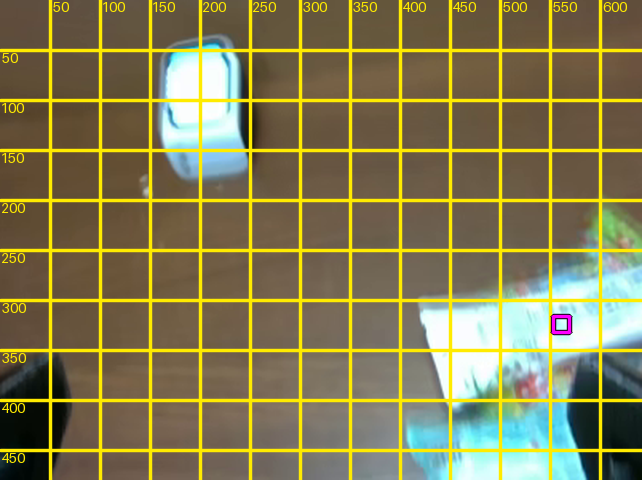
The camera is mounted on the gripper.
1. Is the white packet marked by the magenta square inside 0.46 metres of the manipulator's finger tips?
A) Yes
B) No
A) Yes
